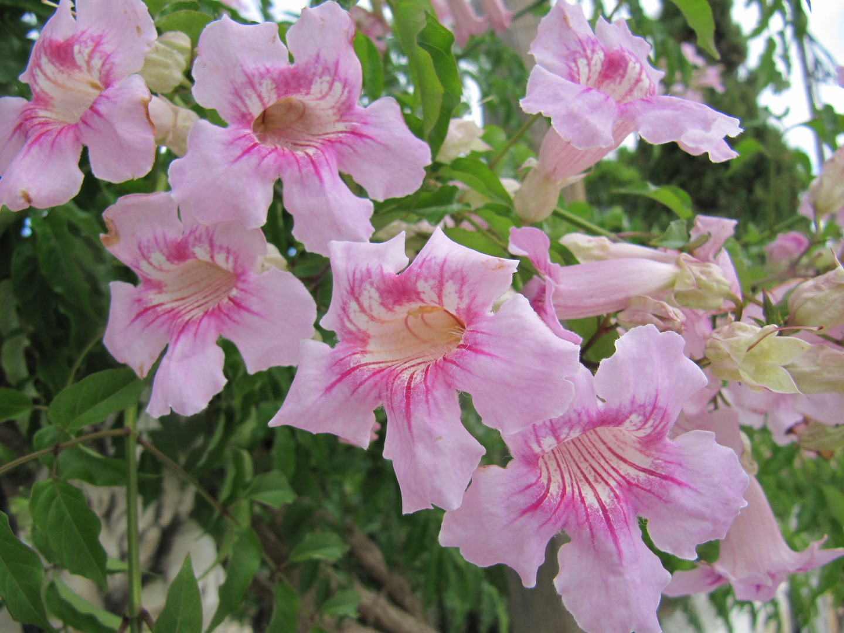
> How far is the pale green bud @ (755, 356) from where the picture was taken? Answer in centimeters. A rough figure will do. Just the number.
17
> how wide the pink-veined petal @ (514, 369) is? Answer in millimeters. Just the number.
23
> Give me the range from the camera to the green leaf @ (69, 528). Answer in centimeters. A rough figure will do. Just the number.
21
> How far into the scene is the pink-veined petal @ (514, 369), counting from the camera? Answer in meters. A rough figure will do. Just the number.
0.15
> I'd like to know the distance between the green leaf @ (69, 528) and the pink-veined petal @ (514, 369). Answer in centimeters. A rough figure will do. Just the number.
14
